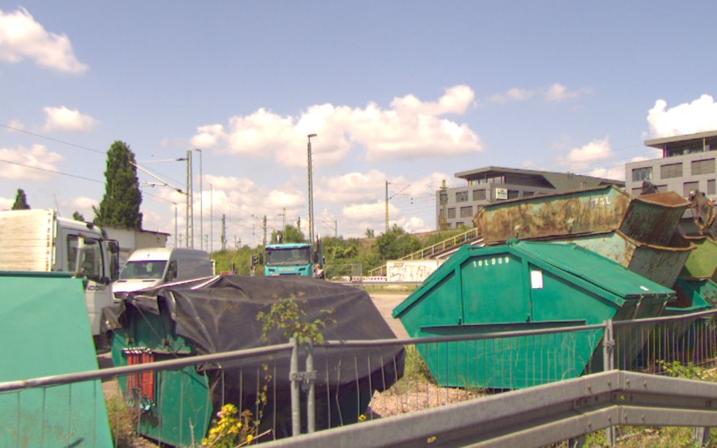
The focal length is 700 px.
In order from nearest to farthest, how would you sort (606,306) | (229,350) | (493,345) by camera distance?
(229,350) → (606,306) → (493,345)

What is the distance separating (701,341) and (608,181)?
11.7 feet

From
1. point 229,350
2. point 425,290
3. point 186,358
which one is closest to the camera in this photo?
point 229,350

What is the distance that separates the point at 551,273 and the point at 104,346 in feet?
20.5

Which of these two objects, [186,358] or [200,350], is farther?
[186,358]

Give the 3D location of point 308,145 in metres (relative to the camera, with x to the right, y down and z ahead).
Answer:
(-3.16, -4.79, 44.49)

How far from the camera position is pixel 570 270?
28.2 ft

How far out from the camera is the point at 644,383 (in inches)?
402

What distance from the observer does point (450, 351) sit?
9726mm

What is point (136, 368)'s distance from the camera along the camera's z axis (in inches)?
265

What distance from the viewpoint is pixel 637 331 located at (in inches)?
353

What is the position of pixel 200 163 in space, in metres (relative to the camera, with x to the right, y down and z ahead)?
(-16.26, -5.98, 71.21)

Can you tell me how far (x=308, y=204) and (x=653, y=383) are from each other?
115 ft

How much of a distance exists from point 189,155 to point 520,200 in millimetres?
25515

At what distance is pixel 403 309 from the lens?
10.3 m

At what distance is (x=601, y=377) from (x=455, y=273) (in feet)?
7.46

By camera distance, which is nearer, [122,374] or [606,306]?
[122,374]

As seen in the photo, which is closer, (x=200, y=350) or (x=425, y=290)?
(x=200, y=350)

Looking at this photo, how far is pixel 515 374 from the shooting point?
902 cm

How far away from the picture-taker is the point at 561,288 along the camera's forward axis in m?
8.69

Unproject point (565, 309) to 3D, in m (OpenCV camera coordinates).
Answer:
(2.54, 1.02, 8.65)

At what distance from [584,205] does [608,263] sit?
5.49ft

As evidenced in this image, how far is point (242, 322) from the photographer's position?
223 inches
